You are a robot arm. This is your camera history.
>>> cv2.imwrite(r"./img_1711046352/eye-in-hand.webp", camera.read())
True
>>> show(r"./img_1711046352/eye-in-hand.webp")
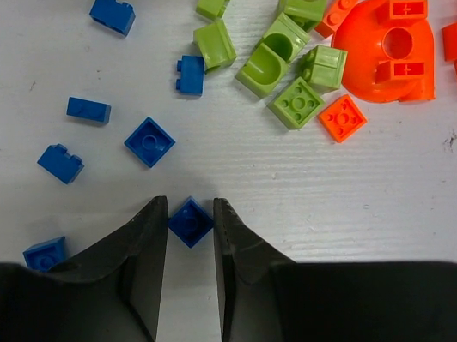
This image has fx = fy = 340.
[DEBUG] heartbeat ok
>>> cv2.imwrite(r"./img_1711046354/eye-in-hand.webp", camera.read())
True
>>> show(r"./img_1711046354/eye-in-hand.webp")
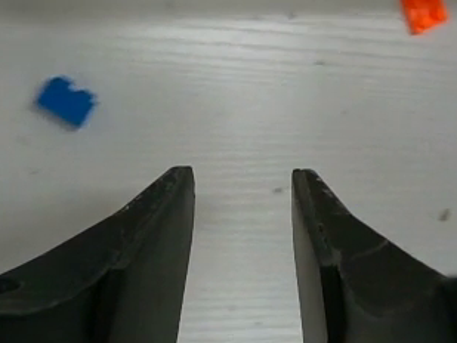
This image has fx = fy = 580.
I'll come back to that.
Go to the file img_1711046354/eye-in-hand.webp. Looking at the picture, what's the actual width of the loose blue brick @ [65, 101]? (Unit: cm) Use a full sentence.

Side to side, the width of the loose blue brick @ [65, 101] is about 1.6 cm.

